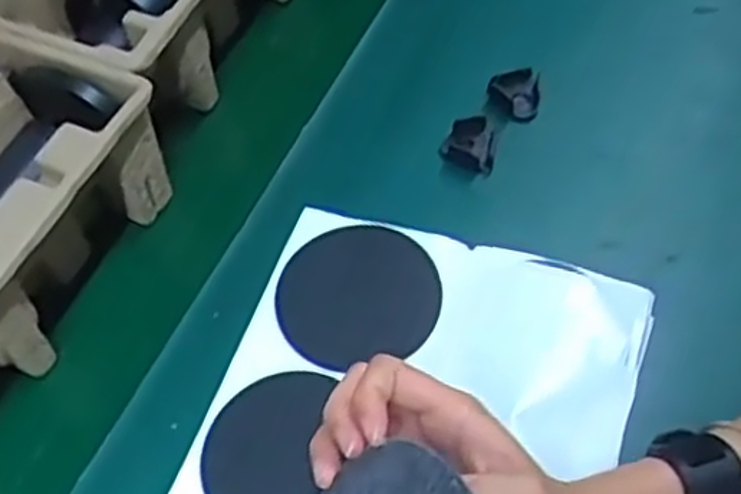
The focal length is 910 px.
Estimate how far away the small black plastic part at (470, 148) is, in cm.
62.8
